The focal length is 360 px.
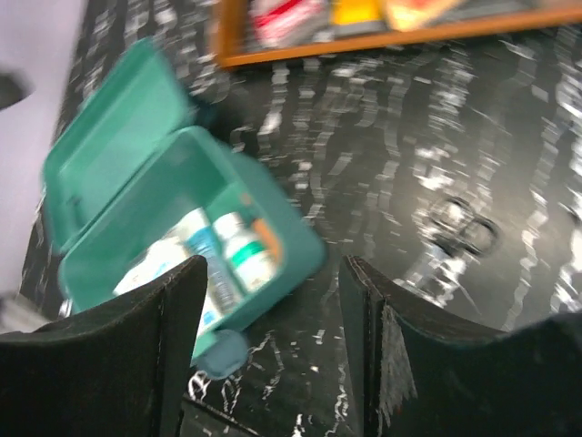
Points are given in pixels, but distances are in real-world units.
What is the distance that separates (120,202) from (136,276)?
3.41 inches

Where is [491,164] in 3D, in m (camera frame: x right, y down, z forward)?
(0.184, -0.053, 0.326)

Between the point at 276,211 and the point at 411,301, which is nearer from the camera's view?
the point at 411,301

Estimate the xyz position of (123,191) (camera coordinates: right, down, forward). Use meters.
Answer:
(-0.157, -0.028, 0.331)

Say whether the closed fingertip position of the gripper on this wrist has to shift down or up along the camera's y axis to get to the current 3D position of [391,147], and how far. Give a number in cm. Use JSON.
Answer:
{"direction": "up", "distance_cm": 9.3}

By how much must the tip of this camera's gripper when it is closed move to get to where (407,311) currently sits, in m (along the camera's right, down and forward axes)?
(0.036, 0.005, -0.064)

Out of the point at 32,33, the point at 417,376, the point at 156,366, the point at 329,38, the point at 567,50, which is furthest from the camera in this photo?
the point at 32,33

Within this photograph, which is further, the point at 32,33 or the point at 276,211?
the point at 32,33

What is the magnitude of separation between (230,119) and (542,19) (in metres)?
0.323

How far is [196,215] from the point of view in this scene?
0.421 meters

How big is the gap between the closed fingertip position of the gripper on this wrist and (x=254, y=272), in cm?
21.5

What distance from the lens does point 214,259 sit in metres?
0.396

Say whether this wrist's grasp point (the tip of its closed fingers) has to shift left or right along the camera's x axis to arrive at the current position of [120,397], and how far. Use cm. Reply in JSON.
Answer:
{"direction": "left", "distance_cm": 2.6}

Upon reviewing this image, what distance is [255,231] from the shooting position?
377 mm

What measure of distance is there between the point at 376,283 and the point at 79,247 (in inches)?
13.45

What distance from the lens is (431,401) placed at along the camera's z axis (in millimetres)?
63

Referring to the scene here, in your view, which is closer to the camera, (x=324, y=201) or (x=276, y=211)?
(x=276, y=211)

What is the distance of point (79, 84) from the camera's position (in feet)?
1.822

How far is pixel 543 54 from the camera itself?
317mm

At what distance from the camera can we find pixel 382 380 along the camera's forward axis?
0.088 m

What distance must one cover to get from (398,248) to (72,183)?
0.393 meters

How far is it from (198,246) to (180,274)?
0.998ft

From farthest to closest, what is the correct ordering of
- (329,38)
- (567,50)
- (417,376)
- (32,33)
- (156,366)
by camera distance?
(32,33) > (329,38) > (567,50) > (156,366) > (417,376)

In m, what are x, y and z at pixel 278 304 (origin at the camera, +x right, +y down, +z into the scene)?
(-0.014, 0.092, 0.398)

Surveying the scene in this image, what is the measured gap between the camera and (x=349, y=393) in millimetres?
361

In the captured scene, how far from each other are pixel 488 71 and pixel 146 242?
39.6cm

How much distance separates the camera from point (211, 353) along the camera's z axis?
297 mm
